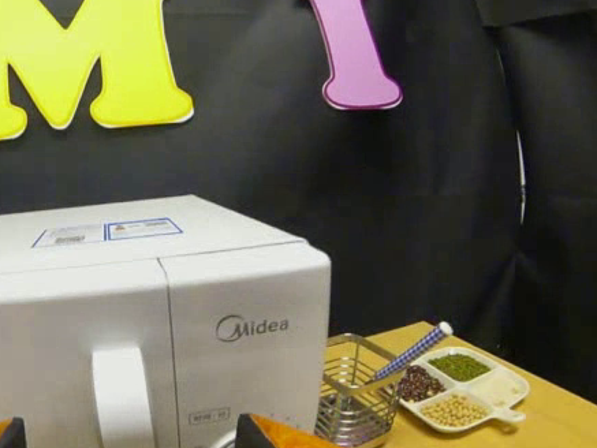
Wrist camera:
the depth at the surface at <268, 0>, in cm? 61.4
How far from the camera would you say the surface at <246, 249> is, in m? 0.181
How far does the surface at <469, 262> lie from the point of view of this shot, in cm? 81.4
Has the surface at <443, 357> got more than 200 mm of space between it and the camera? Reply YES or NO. YES
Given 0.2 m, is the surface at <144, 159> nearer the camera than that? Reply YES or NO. NO
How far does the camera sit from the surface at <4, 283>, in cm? 13.1
